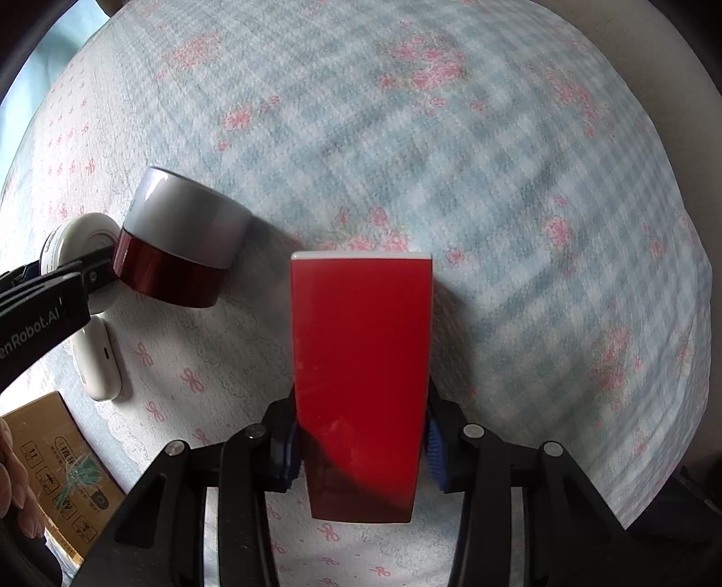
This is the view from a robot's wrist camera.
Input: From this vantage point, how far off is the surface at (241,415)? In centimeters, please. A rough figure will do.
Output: 12 cm.
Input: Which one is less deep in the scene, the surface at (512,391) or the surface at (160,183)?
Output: The surface at (160,183).
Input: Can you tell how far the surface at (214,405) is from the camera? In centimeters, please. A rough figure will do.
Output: 12 cm.
